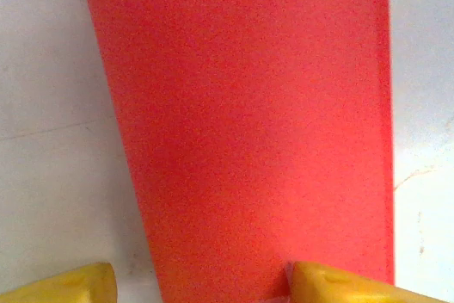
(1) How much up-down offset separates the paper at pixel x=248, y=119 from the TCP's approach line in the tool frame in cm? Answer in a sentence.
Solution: Viewed through the wrist-mounted camera, the paper is displaced vertically from the gripper's boresight by 3.8 centimeters up.
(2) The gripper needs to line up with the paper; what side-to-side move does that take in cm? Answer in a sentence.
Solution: The off-center distance of the paper from the gripper centerline is 1.3 centimeters right.
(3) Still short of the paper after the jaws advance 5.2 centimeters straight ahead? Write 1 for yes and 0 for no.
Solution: 0
